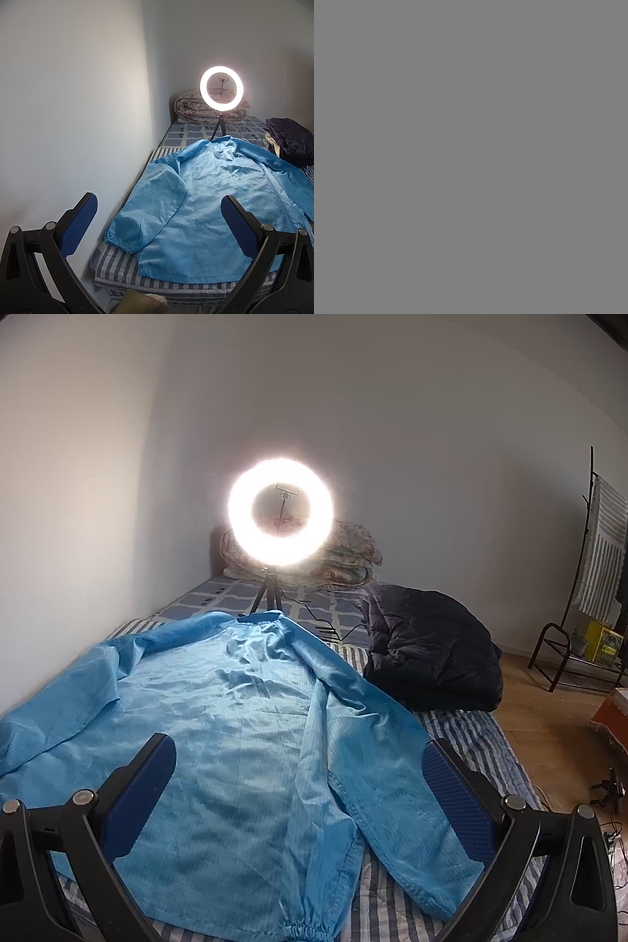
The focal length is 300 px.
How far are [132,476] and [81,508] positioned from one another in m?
0.204

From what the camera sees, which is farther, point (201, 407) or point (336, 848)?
point (201, 407)

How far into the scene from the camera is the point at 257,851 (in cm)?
26.5

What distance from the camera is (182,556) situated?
1025 millimetres

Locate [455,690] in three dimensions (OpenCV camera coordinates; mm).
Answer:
(259, 109, 486)

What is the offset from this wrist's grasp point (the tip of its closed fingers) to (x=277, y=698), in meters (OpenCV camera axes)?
(-0.062, 0.088, 0.420)

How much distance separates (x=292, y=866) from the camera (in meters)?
0.222

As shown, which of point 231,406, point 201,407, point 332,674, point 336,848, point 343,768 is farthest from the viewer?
point 231,406

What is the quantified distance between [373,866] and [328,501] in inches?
30.52

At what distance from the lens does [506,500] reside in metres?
1.485

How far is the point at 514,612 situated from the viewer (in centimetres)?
176.8

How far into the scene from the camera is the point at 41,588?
1.332ft

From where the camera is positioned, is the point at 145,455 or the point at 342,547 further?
the point at 342,547

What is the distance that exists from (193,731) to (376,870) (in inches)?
13.26

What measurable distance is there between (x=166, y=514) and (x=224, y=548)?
0.419 meters

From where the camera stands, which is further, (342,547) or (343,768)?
(342,547)

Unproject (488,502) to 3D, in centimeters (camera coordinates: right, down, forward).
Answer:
(110.9, -79.8, 151.3)

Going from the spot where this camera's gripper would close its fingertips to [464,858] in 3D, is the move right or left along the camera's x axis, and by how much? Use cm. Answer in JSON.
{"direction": "right", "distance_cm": 21.6}

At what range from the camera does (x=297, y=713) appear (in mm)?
514

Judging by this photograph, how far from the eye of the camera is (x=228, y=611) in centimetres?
94.7

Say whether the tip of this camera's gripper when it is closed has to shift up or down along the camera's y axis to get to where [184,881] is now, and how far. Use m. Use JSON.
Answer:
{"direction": "down", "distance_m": 0.226}

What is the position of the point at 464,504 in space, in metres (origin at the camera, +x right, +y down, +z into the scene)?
(0.933, -0.765, 1.537)

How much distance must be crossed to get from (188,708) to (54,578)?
415mm

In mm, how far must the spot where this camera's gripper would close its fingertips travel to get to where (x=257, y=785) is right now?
291

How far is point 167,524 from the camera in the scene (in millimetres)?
873

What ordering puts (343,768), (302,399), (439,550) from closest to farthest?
(343,768) < (302,399) < (439,550)
